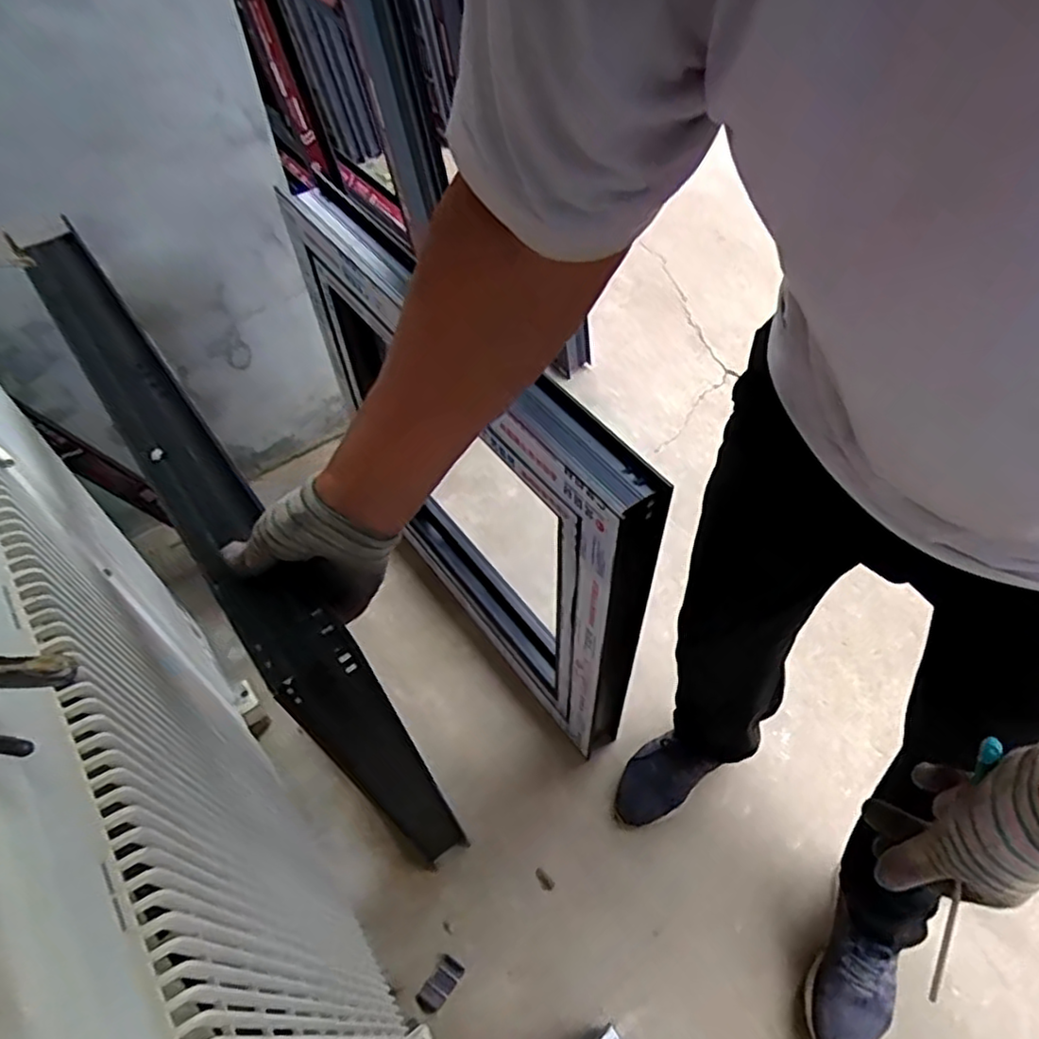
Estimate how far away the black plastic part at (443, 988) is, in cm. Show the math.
Endpoints: (456, 959), (422, 1012)
Actual span ≈ 8.9 cm
Span in the image = √((456 - 422)² + (1012 - 959)²) = 63 px
Focal length ≈ 680 px
Distance = focal length · actual span / span in the image = 680 · 8.9 / 63 = 96.1 cm
